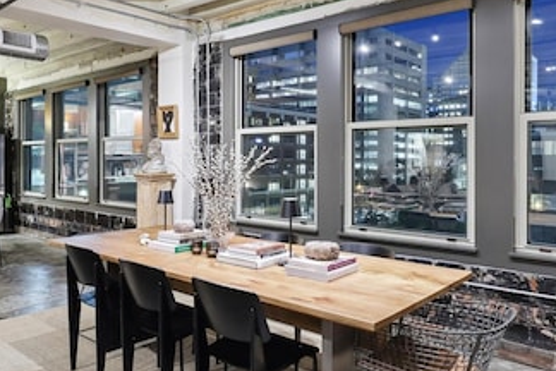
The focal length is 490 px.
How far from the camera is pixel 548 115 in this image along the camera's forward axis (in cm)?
363

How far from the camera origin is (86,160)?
23.1 feet

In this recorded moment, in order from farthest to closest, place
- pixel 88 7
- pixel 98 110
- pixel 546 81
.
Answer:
pixel 98 110 → pixel 88 7 → pixel 546 81

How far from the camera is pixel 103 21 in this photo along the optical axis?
15.0 ft

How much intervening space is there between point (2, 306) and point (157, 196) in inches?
74.1

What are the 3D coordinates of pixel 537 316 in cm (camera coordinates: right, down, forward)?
(170, 87, 364)

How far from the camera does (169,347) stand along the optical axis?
2400 millimetres

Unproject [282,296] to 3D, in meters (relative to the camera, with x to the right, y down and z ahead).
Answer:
(0.00, 0.48, 2.20)

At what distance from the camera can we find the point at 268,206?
17.2ft

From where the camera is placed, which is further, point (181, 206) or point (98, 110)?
point (98, 110)

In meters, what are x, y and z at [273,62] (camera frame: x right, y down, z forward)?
(-0.08, -1.28, 5.08)

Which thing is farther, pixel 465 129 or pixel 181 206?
pixel 181 206

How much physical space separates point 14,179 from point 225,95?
5.38 m

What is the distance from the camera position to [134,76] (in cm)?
628

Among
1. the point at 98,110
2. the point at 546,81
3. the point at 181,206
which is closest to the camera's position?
the point at 546,81

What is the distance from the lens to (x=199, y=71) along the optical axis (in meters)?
5.44

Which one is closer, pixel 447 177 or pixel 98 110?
pixel 447 177

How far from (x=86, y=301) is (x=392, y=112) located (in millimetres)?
2872

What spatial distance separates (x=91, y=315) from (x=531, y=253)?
135 inches

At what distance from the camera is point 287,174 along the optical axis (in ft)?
16.6

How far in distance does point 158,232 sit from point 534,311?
2.63 m

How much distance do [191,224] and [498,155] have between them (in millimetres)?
2242

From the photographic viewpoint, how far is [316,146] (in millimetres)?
4694
